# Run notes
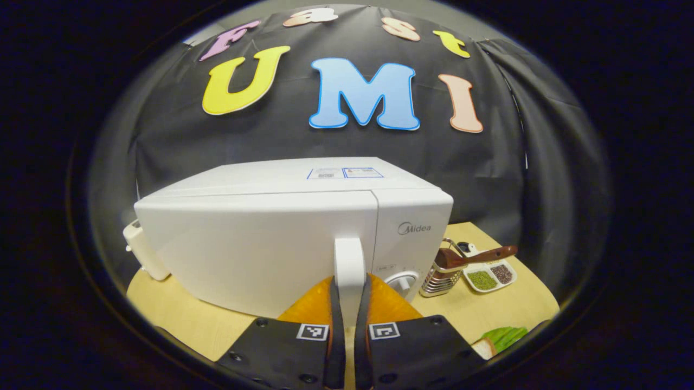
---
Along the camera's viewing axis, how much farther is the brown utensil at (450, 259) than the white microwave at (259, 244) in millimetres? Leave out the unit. 120
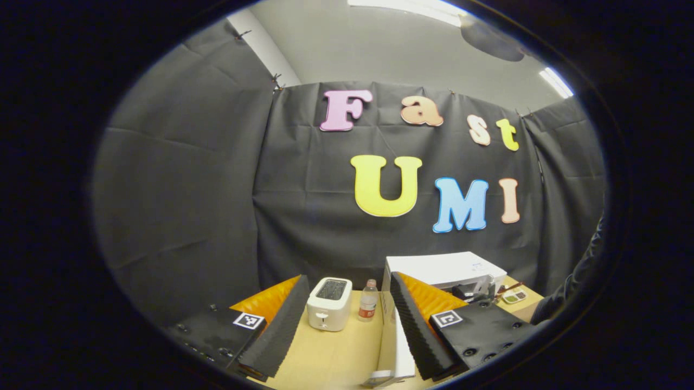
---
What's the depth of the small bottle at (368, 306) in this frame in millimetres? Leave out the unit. 514
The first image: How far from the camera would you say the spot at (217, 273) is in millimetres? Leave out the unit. 146
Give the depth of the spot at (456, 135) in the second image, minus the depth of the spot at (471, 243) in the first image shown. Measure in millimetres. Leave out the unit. 387
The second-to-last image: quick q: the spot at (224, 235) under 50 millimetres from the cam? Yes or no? No.
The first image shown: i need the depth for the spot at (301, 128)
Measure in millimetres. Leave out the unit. 467
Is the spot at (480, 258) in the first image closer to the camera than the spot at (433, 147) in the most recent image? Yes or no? Yes.
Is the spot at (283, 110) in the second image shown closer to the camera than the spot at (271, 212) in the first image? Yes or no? No.
